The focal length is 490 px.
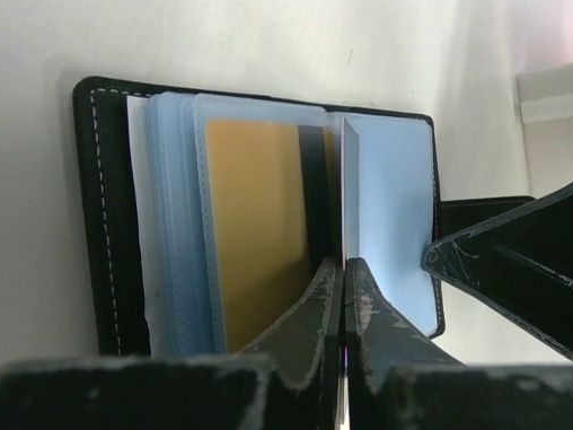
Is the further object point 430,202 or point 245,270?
point 430,202

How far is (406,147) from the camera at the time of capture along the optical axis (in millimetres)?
202

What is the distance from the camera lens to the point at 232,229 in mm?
143

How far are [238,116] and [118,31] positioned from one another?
0.121 feet

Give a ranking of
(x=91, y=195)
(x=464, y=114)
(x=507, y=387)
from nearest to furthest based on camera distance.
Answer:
(x=507, y=387) < (x=91, y=195) < (x=464, y=114)

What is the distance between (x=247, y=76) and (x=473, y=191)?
0.158 metres

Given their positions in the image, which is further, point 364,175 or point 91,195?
point 364,175

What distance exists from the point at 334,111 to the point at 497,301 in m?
0.098

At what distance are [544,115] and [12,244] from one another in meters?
0.297

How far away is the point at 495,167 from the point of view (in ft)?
0.923

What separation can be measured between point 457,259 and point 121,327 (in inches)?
5.30

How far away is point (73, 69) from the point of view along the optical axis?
0.121m

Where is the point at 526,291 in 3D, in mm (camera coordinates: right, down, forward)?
(91, 29, 176)

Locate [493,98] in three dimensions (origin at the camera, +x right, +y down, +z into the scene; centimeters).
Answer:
(12.6, -7.1, 28.3)

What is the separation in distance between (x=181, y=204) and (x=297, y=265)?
4.6 centimetres

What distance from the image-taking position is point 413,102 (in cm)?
22.1

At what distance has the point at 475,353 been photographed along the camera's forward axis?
0.257 metres

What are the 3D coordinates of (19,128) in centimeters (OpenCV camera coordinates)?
(-5.7, -1.9, 11.3)

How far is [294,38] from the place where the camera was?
0.170 metres

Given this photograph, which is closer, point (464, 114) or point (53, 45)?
point (53, 45)

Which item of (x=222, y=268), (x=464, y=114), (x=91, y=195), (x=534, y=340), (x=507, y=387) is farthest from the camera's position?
(x=534, y=340)

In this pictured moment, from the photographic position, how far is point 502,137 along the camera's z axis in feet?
0.951

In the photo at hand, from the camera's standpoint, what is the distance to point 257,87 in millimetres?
158
